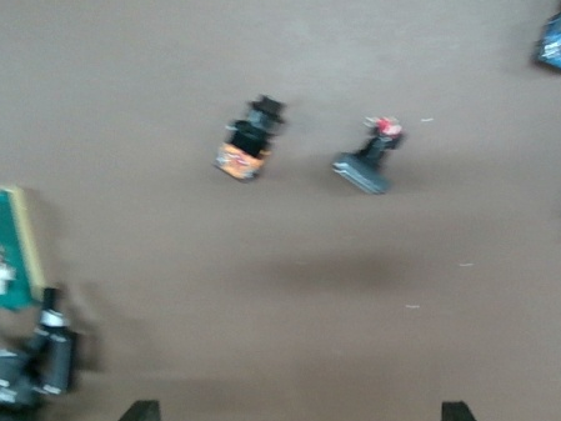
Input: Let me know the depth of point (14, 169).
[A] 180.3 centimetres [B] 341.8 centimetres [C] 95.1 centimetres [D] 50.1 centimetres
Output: [D]
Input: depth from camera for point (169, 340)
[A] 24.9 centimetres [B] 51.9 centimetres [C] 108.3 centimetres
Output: [B]
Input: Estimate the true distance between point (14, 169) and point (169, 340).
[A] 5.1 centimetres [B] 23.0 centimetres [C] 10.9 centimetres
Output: [B]
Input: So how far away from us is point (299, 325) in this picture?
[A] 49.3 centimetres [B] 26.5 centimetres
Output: [A]
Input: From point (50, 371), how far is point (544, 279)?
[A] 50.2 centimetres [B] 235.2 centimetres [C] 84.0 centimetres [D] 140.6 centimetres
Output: [A]
